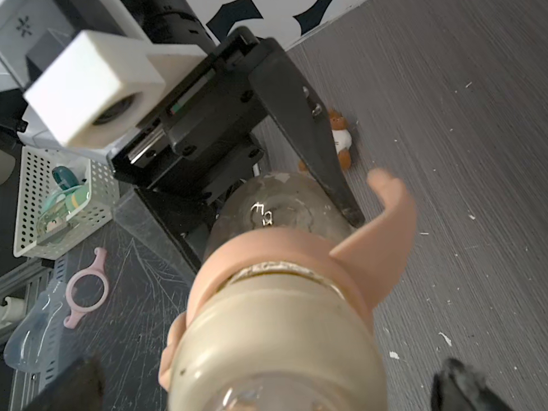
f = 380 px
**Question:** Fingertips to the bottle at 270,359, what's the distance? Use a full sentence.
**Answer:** Distance from the claw tips to the bottle at 270,359 is estimated at 1.1 cm.

